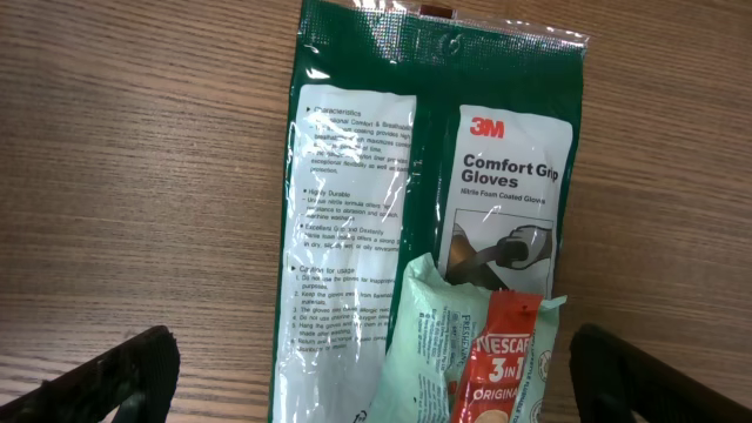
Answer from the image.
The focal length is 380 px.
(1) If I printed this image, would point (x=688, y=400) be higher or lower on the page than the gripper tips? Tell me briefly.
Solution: Point (x=688, y=400) is lower in the image.
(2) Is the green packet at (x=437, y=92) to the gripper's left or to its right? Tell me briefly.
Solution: The green packet at (x=437, y=92) lies to the gripper's right.
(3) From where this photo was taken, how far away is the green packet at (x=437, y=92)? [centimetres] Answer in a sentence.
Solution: In this image, the depth of the green packet at (x=437, y=92) is roughly 17.1 centimeters.
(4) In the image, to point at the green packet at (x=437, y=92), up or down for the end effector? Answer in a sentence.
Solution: In this camera frame, the fingers aim at the green packet at (x=437, y=92) once they move up.
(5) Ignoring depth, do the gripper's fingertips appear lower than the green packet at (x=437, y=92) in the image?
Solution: Yes.
